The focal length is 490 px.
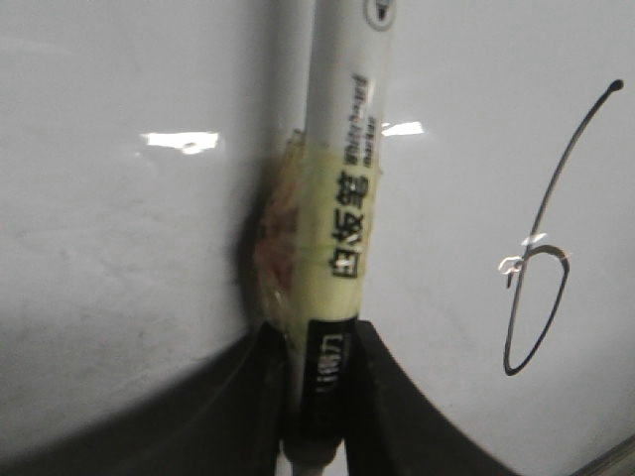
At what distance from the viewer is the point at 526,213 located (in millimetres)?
163

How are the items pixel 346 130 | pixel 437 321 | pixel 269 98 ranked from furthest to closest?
pixel 437 321
pixel 269 98
pixel 346 130

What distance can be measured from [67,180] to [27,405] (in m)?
0.05

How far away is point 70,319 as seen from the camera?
0.319 feet

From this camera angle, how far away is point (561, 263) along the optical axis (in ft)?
0.60

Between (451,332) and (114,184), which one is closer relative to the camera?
(114,184)

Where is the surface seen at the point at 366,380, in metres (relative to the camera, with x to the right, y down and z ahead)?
(0.009, 0.029, 0.087)

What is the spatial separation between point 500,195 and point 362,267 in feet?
0.26

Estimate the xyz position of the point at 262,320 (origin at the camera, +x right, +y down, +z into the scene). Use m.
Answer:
(-0.013, 0.024, 0.116)

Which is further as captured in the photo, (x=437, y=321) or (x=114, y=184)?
(x=437, y=321)

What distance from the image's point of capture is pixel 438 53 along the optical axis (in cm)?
12.7

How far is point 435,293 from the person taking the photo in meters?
0.15

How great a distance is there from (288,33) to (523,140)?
86 millimetres

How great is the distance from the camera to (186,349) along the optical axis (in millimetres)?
111

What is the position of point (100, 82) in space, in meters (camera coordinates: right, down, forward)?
(-0.040, -0.025, 0.090)

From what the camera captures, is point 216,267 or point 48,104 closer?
point 48,104

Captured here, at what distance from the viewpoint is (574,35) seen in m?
0.15

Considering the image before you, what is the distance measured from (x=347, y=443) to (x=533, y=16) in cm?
12.4

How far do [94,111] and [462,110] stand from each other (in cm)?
9.4

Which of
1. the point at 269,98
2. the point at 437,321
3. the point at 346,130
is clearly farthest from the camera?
the point at 437,321

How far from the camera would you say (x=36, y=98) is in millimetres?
86

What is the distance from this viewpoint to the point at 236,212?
107mm

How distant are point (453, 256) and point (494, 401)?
0.07 metres
